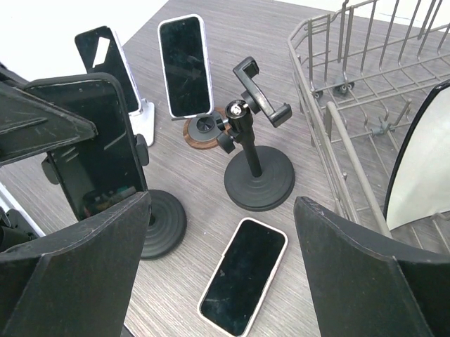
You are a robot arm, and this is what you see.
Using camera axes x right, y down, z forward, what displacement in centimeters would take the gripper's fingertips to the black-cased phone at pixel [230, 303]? (0.8, 16.1, 21.2)
